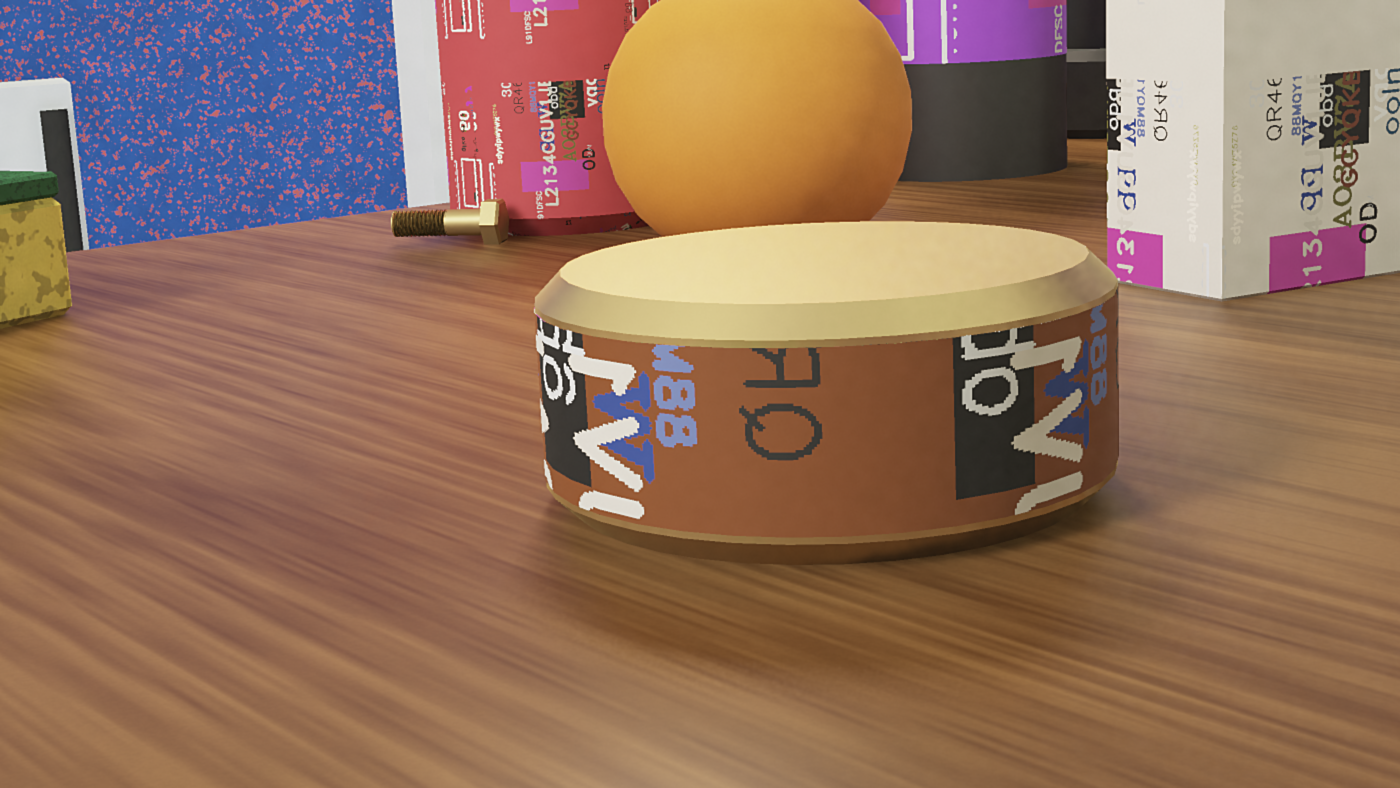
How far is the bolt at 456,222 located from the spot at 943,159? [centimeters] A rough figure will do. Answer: 19 cm
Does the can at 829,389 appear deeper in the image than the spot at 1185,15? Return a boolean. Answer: false
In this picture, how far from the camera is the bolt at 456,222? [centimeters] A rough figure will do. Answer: 58 cm
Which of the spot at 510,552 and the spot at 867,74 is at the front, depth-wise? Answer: the spot at 510,552
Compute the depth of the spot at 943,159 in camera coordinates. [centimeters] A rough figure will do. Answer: 68 cm
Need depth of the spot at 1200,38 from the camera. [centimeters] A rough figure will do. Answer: 43 cm
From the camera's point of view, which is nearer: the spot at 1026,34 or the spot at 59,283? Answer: the spot at 59,283
